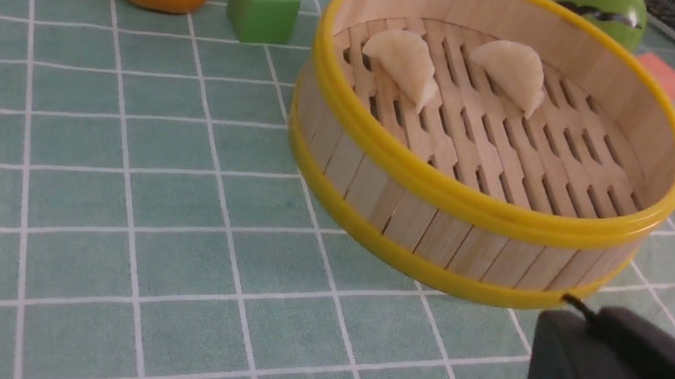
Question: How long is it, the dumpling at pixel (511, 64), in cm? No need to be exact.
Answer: 5 centimetres

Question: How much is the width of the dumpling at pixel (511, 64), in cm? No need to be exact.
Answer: 3 centimetres

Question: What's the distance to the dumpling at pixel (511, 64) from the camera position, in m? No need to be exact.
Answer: 0.47 metres

